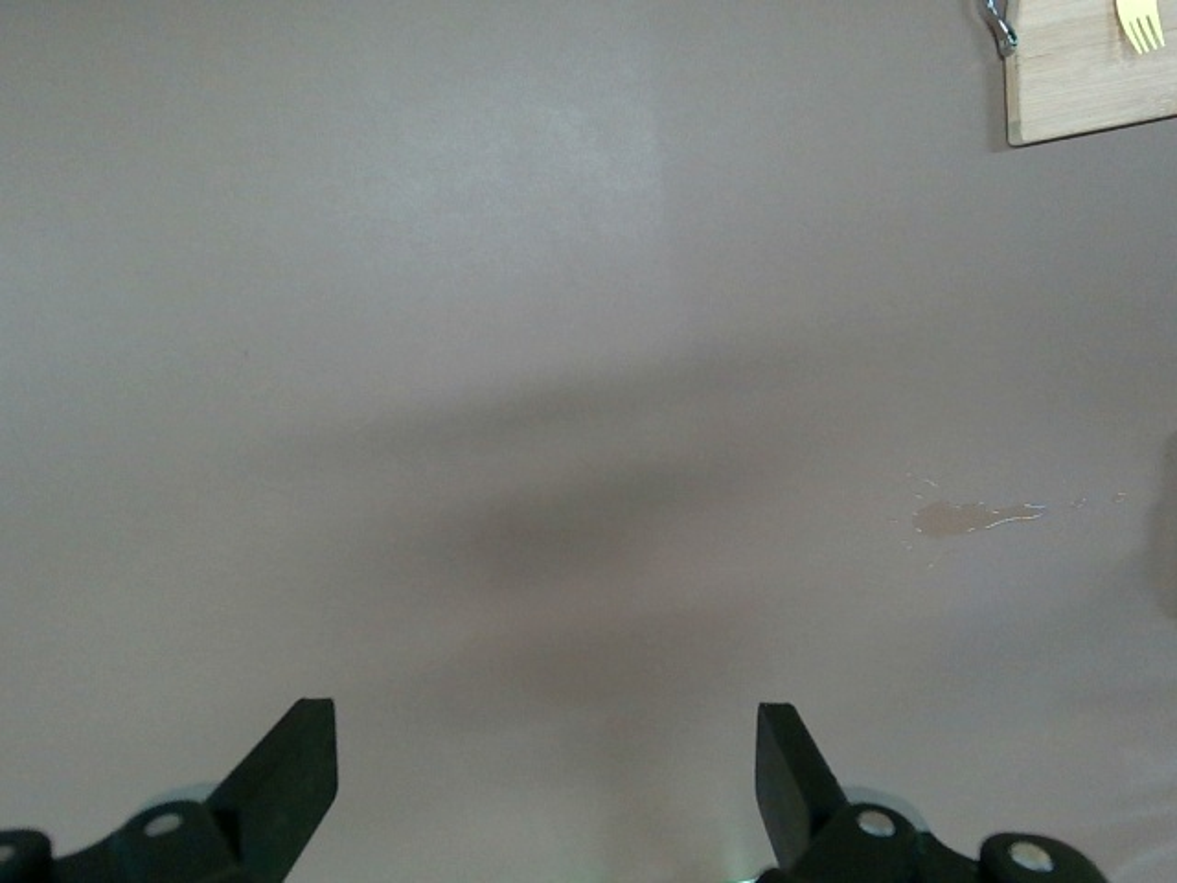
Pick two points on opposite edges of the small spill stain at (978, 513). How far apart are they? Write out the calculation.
True size ≈ 10.2 cm
Opposite edges: (913, 523), (1033, 505)
Apparent size = √((1033 − 913)² + (523 − 505)²) = 121 px
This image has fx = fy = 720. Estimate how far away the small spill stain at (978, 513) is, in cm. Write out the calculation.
Depth = focal length × true size / apparent size = 720 × 10.2 / 121 = 60.7 cm
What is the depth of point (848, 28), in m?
0.482
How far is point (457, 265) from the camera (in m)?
0.506
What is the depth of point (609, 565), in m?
0.574
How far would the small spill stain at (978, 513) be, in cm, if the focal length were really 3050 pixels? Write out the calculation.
Depth = focal length × true size / apparent size = 3050 × 10.2 / 121 = 257.1 cm
